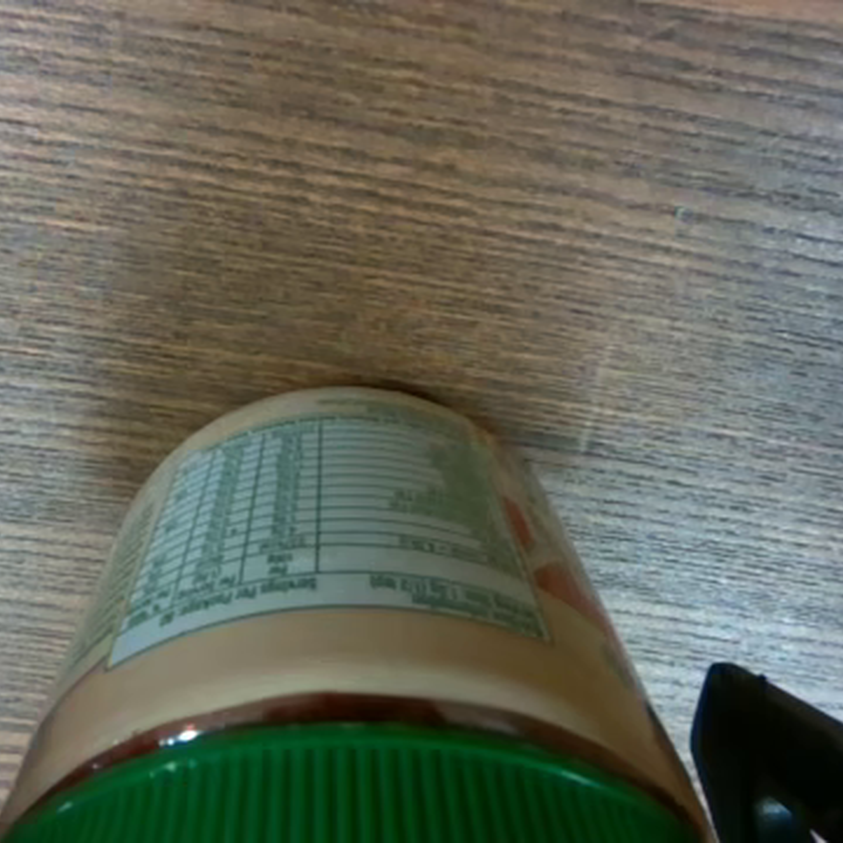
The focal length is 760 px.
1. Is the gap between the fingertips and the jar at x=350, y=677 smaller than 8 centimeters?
Yes.
